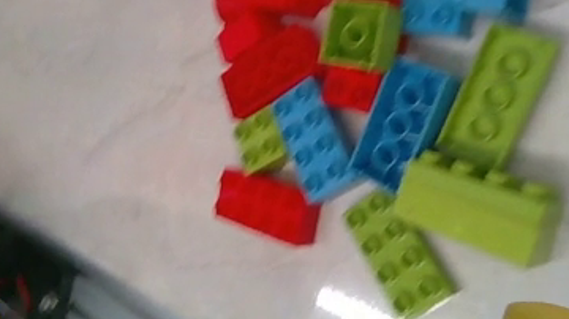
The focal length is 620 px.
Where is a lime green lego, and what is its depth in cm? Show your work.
Pixel: (414, 281)
Opposite edges: (364, 200), (431, 307)
Apparent span = sqrt((431 - 364)^2 + (307 - 200)^2) = 126 px
Actual span ≈ 6.1 cm
Depth = focal length * actual span / apparent span = 620 * 6.1 / 126 = 30.0 cm
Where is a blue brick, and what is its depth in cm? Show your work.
Pixel: (414, 97)
Opposite edges: (378, 181), (428, 67)
Apparent span = sqrt((428 - 378)^2 + (181 - 67)^2) = 124 px
Actual span ≈ 6.3 cm
Depth = focal length * actual span / apparent span = 620 * 6.3 / 124 = 31.5 cm
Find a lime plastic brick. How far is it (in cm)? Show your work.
Pixel: (514, 65)
Opposite edges: (466, 80), (532, 111)
Apparent span = sqrt((532 - 466)^2 + (111 - 80)^2) = 73 px
Actual span ≈ 3.4 cm
Depth = focal length * actual span / apparent span = 620 * 3.4 / 73 = 28.9 cm
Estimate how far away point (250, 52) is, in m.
0.374
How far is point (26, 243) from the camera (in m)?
0.538
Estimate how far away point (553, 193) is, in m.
0.266
